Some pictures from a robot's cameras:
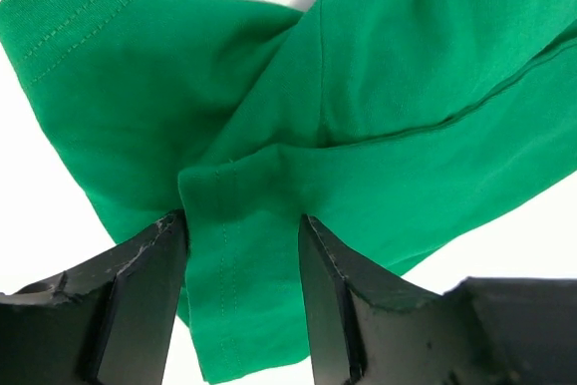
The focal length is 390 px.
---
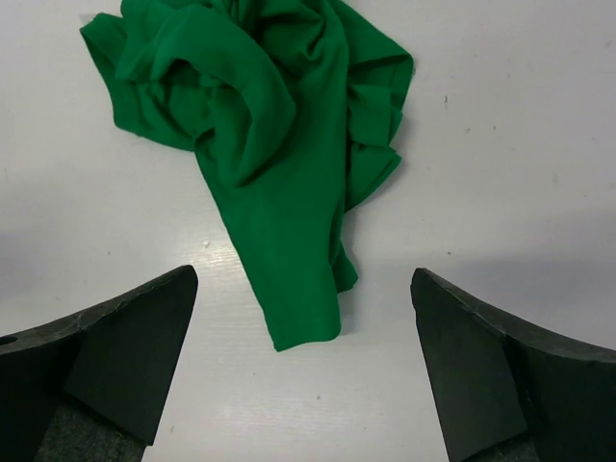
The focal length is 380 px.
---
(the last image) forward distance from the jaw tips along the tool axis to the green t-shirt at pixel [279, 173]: 153 millimetres
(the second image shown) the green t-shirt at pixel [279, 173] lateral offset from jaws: 26 millimetres to the left
